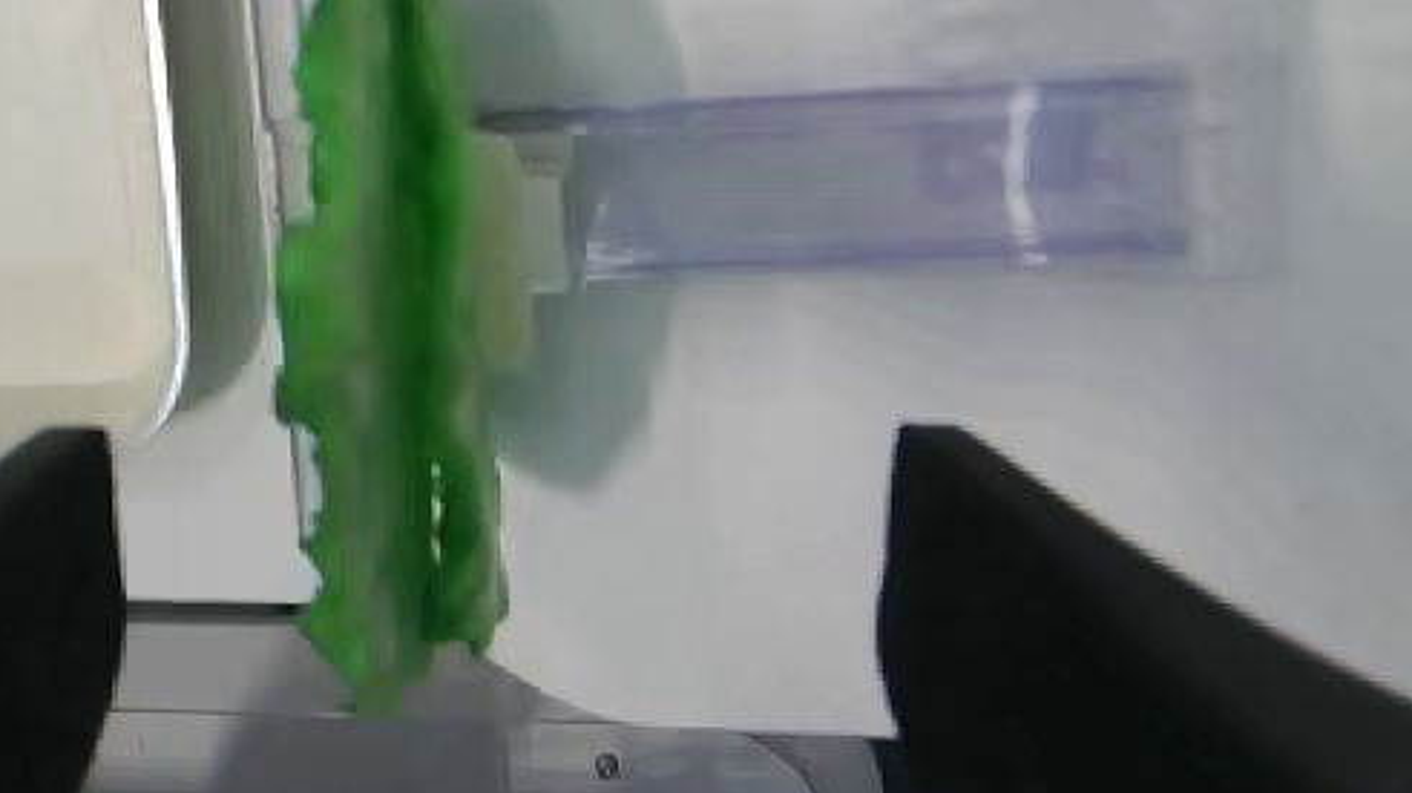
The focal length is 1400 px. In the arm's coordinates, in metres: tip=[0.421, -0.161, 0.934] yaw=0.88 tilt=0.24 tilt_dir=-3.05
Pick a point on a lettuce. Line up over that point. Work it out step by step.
Lettuce: pixel (392, 328)
Spot straight below the gripper: (630, 194)
Error right in the picture ≈ -0.020 m
Error up in the picture ≈ 0.003 m
Picture right, in the arm's axes = (cos(yaw), sin(yaw)) = (cos(0.88), sin(0.88)) = (0.637, 0.771)
Picture up, in the arm's axes = (-sin(yaw), cos(yaw)) = (-0.771, 0.637)
Move = error right × picture right + error up × picture up = -0.020 × (0.637, 0.771) + 0.003 × (-0.771, 0.637) = (-0.015, -0.014) m
Goal = tip + move = (0.421, -0.161) + (-0.015, -0.014) = (0.406, -0.175) m
Length of the move = √((-0.015)² + (-0.014)²) = 0.021 m
Lined up to begin with (within 0.02 m)? 0.021 ≥ 0.02, so no
